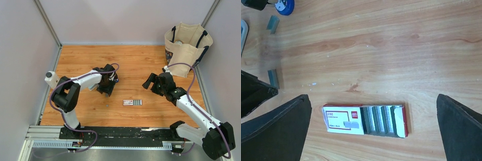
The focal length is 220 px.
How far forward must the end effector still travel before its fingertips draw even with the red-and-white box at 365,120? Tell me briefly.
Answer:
Roughly 6.0 centimeters ahead of the tips.
